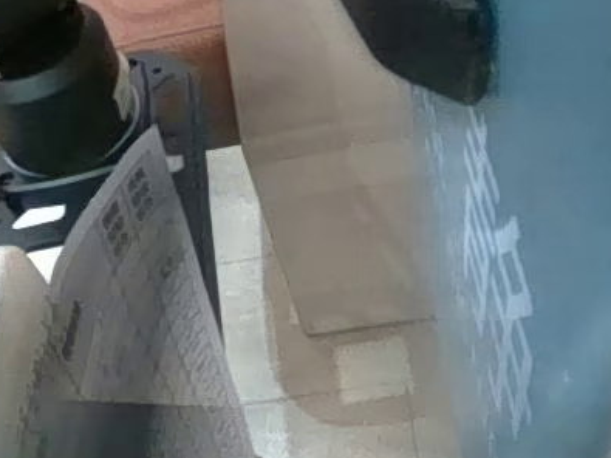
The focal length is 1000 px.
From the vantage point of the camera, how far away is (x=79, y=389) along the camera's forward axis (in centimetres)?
28.2

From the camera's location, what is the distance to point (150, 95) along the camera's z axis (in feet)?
2.044

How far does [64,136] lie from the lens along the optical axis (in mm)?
567

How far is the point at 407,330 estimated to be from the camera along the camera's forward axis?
1.135m

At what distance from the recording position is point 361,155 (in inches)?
36.51

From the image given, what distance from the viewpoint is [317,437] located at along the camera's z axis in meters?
1.099

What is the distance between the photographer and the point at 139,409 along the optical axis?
0.320 meters

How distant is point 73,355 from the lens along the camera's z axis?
279mm

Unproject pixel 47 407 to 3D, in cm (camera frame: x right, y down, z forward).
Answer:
(-6.8, 4.6, 25.7)

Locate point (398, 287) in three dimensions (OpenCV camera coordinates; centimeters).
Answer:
(9.4, 6.1, 108.5)

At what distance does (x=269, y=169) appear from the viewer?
940mm

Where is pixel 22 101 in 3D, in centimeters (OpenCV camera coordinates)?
(-15.9, -7.1, 54.0)
